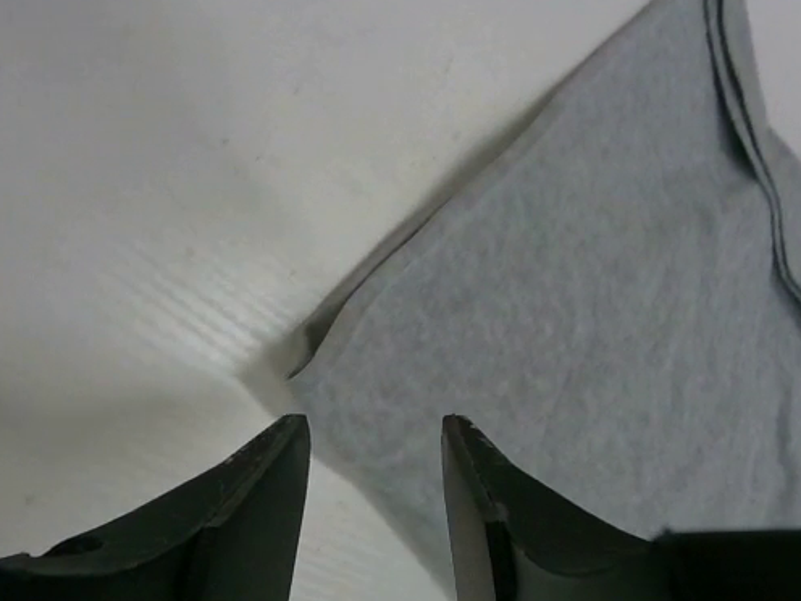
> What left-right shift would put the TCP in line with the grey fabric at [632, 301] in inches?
5 inches right
